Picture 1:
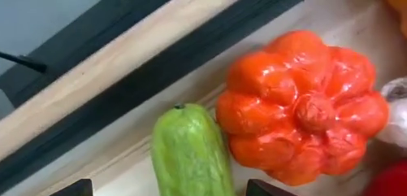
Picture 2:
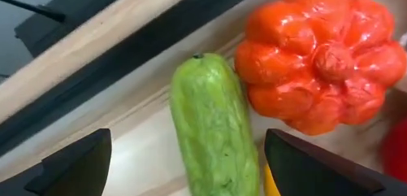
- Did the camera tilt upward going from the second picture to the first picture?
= yes
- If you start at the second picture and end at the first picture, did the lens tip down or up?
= up
